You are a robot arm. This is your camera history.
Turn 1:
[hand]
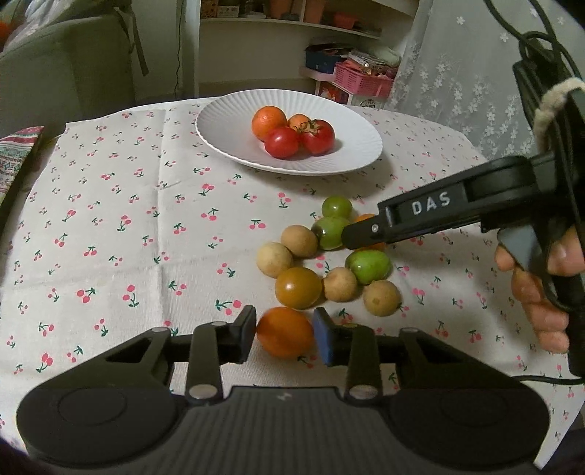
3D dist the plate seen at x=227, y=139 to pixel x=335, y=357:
24.9 centimeters
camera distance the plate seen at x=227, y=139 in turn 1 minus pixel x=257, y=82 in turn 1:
-94.6 centimeters
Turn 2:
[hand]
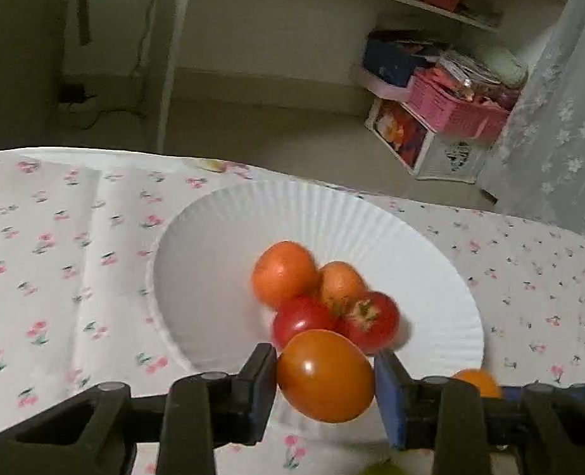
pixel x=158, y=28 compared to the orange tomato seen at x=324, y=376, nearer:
the orange tomato seen at x=324, y=376
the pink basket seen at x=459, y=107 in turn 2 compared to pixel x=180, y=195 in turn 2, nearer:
pixel x=180, y=195 in turn 2
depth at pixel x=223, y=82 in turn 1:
114.2 centimeters
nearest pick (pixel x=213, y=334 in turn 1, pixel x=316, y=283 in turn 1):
pixel x=213, y=334 in turn 1
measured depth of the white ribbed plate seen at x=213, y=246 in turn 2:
30.6 centimeters
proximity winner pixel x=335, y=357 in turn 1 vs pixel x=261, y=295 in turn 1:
pixel x=335, y=357 in turn 1
